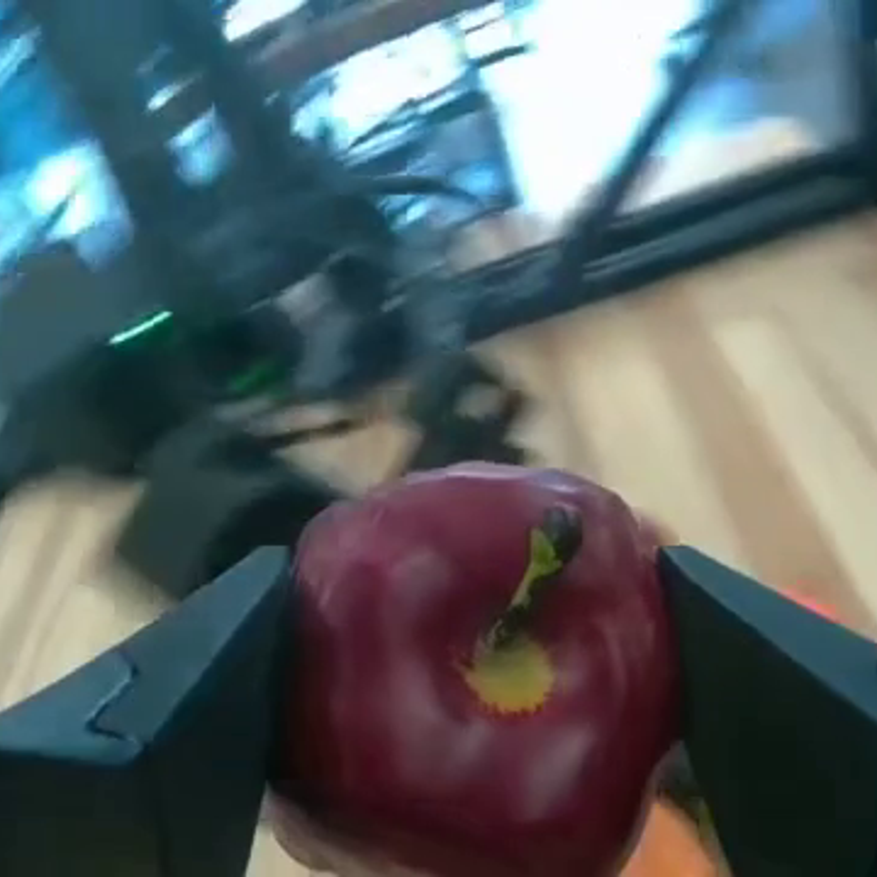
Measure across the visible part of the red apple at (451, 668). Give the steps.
Physical size ≈ 4.4 cm
Opposite edges: (296, 653), (676, 692)
Size in pixels = √((676 − 296)² + (692 − 653)²) = 382 px
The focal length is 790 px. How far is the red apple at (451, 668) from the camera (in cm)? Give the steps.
Depth = focal length × physical size ÷ size in pixels = 790 × 4.4 ÷ 382 = 9.1 cm
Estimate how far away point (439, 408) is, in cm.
25.5
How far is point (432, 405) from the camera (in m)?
0.254
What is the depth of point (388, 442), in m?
0.544
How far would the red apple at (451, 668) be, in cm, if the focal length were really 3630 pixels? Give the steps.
Depth = focal length × physical size ÷ size in pixels = 3630 × 4.4 ÷ 382 = 41.8 cm
